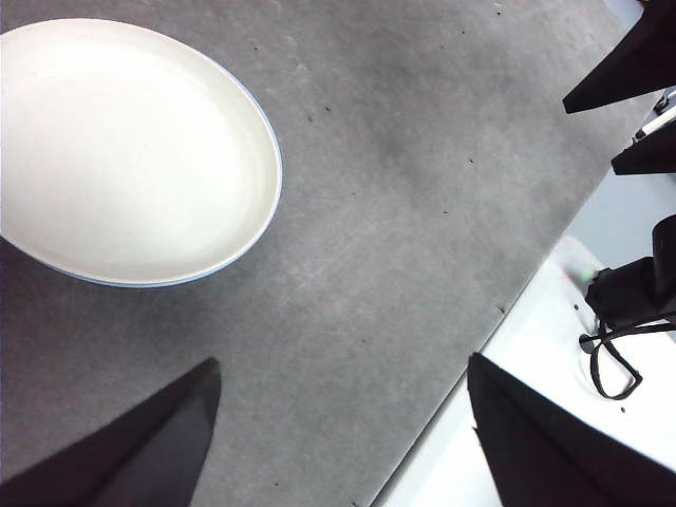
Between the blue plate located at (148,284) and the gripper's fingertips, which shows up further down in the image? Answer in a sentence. The gripper's fingertips are further down in the image.
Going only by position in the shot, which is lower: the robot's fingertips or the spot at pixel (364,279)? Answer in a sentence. The robot's fingertips are lower in the shot.
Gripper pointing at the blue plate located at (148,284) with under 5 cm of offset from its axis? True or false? False
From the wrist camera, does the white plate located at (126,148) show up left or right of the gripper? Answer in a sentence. Compared with the jaws, the white plate located at (126,148) is off to the left.
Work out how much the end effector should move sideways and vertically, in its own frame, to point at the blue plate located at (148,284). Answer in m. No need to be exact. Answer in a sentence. The in-plane displacement from the gripper axis to the blue plate located at (148,284) amounts to 0.12 m left and 0.05 m down.
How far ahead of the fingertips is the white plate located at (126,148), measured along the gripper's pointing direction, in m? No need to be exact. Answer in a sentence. In the gripper's forward direction, the gap from the tips to the white plate located at (126,148) measures 0.24 m.
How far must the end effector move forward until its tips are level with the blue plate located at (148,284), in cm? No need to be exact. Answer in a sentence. Ignoring sideways offset, the blue plate located at (148,284) is ahead of the fingertips along the approach axis by 16 cm.
